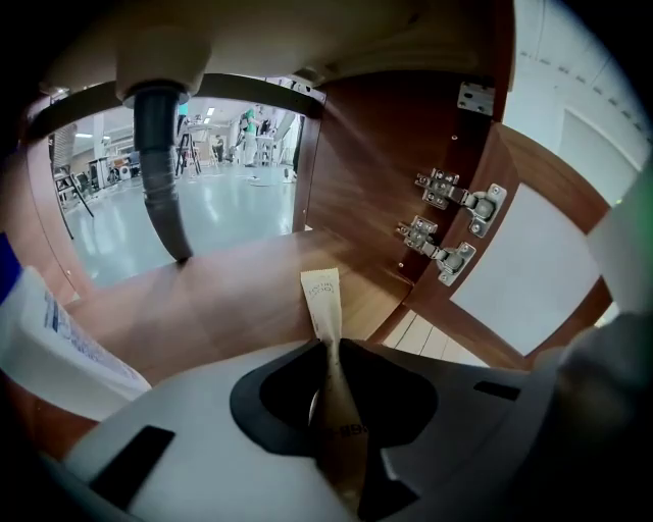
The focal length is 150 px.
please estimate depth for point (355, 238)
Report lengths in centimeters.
30.2 cm
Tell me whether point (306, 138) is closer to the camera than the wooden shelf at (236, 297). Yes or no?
No
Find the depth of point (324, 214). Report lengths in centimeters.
34.7 cm
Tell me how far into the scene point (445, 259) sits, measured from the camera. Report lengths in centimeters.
17.6 cm
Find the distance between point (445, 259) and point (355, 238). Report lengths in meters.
0.168 m
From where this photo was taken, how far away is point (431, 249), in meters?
0.179 m
